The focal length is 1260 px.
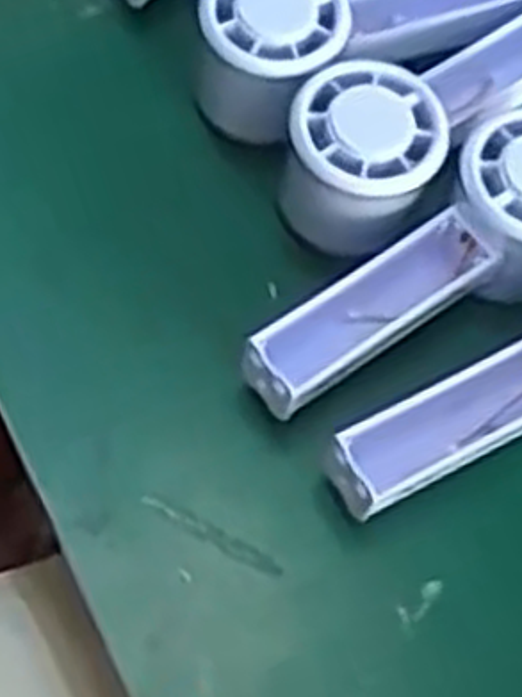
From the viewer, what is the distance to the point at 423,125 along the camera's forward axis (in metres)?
0.470

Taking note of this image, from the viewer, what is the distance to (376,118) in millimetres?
469

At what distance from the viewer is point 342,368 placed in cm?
45.3

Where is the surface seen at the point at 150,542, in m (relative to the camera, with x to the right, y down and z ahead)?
(-0.040, 0.069, 0.454)

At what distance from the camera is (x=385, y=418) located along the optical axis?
44.9cm

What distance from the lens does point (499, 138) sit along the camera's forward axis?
1.539ft

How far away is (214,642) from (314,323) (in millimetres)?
122

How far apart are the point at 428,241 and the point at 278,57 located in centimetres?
9.0

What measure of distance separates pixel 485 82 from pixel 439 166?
0.084 m

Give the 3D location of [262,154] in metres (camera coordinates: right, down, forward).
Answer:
(0.001, -0.083, 0.538)

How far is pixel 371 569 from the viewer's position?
1.494ft

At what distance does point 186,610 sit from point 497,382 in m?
0.138

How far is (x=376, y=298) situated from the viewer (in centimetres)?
48.1

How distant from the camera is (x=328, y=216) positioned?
0.479 meters

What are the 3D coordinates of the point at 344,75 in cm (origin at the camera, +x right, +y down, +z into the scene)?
(3.2, -10.3, 47.6)

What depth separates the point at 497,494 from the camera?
0.474m

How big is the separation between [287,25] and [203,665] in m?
0.240

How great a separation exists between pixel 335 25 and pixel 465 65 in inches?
2.64
